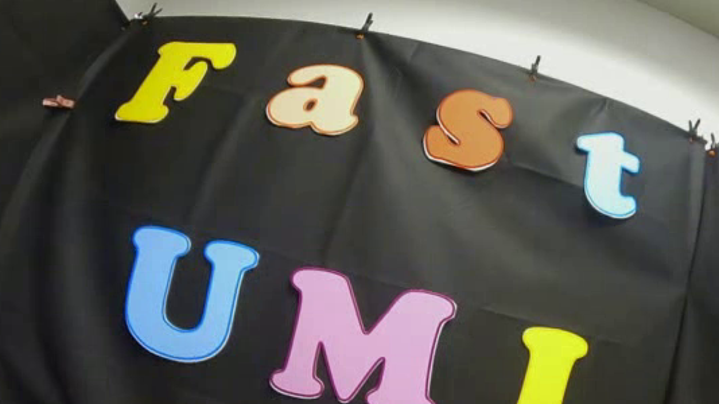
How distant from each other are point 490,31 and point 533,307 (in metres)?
1.282

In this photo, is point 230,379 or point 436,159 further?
point 436,159

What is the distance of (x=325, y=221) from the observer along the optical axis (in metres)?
1.128

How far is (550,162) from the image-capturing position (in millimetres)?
1145

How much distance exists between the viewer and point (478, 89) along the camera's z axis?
1.287m

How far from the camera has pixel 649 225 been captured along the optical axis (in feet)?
3.374

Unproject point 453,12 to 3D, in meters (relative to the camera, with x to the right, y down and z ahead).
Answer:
(0.309, -0.903, 1.628)

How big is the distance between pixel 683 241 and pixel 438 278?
74.5cm

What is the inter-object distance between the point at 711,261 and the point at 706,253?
43mm

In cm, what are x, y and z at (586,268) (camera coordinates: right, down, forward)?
(58.2, 18.4, 99.4)

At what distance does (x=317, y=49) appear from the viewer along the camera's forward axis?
130.0 centimetres

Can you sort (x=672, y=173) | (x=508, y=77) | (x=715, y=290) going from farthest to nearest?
(x=508, y=77), (x=672, y=173), (x=715, y=290)

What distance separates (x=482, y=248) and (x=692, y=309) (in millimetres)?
639

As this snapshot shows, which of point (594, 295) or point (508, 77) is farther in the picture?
point (508, 77)

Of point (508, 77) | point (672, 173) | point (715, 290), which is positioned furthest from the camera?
point (508, 77)

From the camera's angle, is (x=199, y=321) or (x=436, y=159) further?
(x=436, y=159)

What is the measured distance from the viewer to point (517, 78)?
1319mm

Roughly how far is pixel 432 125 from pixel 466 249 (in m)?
0.431

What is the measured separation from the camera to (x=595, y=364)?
0.888 metres

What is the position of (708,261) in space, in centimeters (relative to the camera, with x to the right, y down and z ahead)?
(96.2, 14.8, 91.3)

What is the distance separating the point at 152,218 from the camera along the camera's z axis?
105.7 cm

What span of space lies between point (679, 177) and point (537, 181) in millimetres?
496

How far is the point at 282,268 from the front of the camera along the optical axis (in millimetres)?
1072
